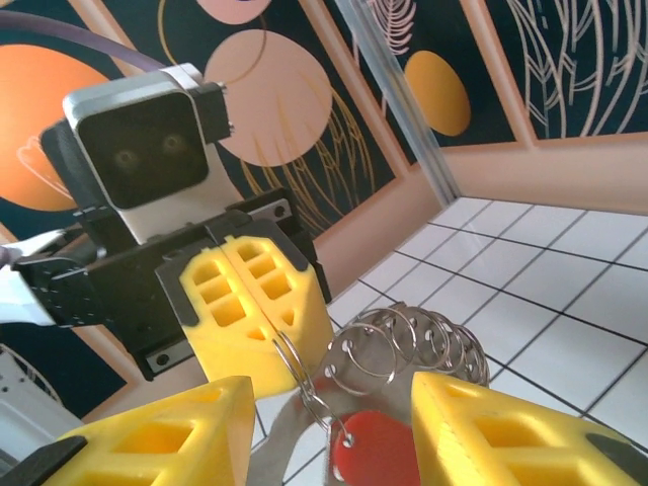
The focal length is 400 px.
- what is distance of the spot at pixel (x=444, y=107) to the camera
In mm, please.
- The camera is separated from the spot at pixel (x=444, y=107) by 786 mm.
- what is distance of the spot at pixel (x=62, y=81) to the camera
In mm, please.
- The camera is separated from the spot at pixel (x=62, y=81) by 645 mm.
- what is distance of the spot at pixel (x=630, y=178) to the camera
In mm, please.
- The camera is separated from the spot at pixel (x=630, y=178) by 554 mm.
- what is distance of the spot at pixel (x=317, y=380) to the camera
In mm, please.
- The camera is separated from the spot at pixel (x=317, y=380) by 130 mm.
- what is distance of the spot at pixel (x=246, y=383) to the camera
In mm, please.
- The camera is separated from the spot at pixel (x=246, y=383) by 87 mm.
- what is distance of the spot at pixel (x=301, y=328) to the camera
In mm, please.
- The camera is separated from the spot at pixel (x=301, y=328) by 128 mm.
